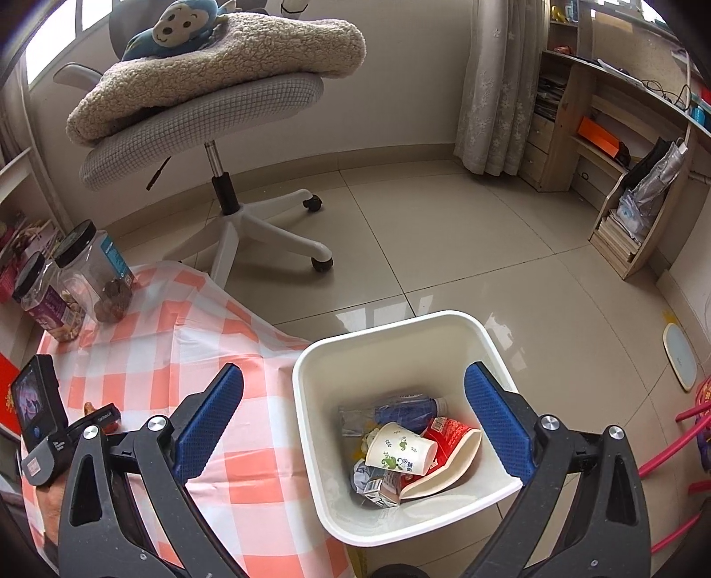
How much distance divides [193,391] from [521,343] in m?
0.665

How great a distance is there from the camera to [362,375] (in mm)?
345

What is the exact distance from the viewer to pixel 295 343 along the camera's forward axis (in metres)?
0.505

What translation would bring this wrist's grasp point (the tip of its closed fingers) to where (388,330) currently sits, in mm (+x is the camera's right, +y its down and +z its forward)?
(36, 9, 178)

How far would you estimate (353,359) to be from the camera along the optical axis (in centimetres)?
32.0

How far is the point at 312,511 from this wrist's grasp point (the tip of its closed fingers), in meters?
0.189

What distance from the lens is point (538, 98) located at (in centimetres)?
79.0

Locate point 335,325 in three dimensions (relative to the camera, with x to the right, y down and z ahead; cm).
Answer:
(-4.6, 8.1, 63.1)

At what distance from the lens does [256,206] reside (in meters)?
0.737

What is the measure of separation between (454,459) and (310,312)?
465 millimetres

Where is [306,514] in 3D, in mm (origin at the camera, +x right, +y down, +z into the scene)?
(-45, 208, 189)

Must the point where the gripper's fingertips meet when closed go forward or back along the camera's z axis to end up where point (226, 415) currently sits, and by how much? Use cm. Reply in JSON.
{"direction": "back", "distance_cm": 3.9}

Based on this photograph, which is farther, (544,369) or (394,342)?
(544,369)

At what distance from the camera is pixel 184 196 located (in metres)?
1.025

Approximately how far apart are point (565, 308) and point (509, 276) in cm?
20.3

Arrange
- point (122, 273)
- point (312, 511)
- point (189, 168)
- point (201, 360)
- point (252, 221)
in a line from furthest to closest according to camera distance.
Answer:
point (189, 168)
point (252, 221)
point (122, 273)
point (201, 360)
point (312, 511)

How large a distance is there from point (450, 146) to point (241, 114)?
1.185 meters

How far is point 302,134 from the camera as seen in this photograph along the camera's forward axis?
1010 mm

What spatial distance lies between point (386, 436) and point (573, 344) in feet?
1.879

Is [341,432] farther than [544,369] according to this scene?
No

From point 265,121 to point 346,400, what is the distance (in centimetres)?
46.2

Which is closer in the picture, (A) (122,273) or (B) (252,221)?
(A) (122,273)

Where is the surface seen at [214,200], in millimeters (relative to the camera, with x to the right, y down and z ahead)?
(-639, -408, 1082)

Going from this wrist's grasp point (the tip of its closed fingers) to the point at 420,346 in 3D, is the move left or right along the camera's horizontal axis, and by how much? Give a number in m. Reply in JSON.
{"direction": "right", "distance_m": 0.079}

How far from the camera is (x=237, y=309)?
0.473 meters

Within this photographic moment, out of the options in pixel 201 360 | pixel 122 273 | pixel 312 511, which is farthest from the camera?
pixel 122 273

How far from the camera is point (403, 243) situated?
2.651ft
